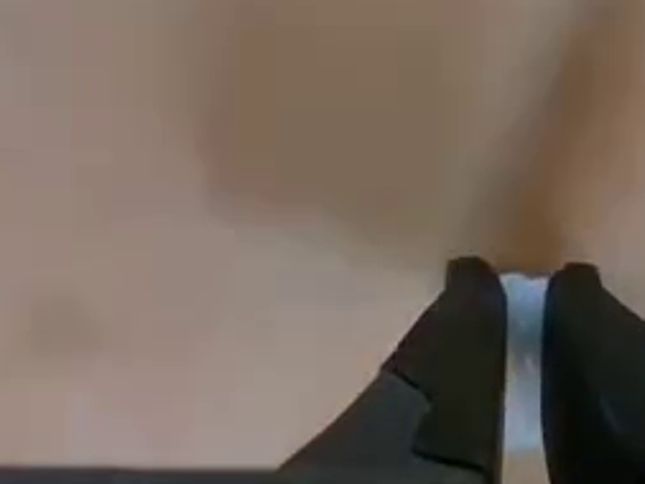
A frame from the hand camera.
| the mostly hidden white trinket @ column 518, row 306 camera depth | 8.9 cm. |
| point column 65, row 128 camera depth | 9.9 cm. |
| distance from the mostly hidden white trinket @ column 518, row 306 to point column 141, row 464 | 6.2 cm. |
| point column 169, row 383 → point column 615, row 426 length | 6.8 cm. |
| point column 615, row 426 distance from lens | 6.3 cm. |
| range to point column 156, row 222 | 10.5 cm. |
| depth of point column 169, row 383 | 11.6 cm. |
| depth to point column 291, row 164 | 10.2 cm. |
